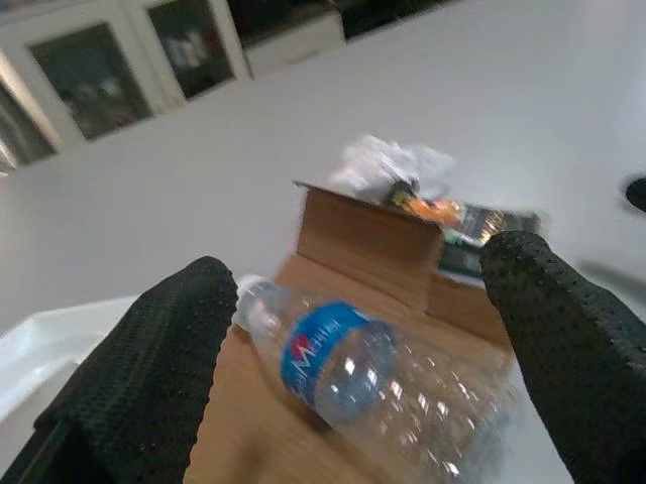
At which pixel can you see the plastic bottle, and how far away, in centimetres?
372,378, 16.7 cm
